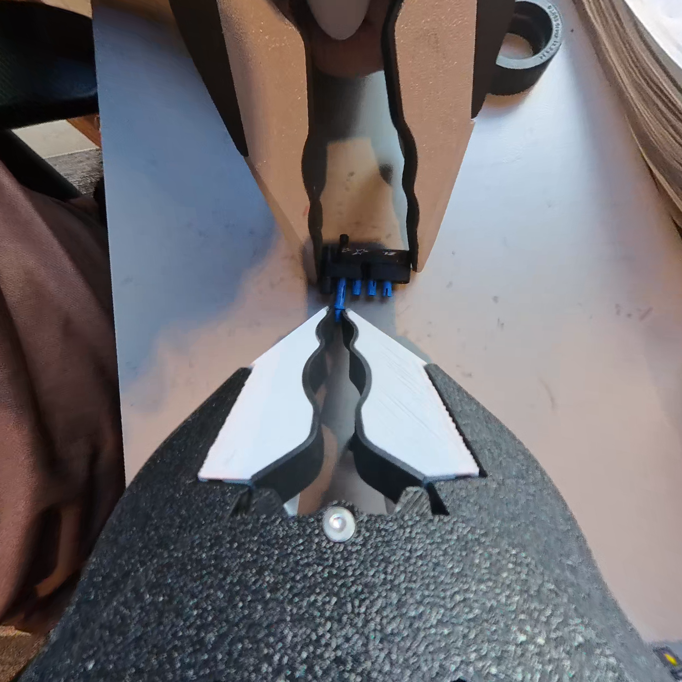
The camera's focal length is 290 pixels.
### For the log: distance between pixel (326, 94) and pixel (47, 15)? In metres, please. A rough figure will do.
about 0.23 m

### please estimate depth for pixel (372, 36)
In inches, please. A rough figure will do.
about 5 in

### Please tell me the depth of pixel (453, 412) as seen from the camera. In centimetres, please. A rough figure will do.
about 8 cm

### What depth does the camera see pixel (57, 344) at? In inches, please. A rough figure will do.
about 7 in

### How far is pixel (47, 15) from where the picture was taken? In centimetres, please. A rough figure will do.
about 21 cm

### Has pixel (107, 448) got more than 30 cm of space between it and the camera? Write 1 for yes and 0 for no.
0

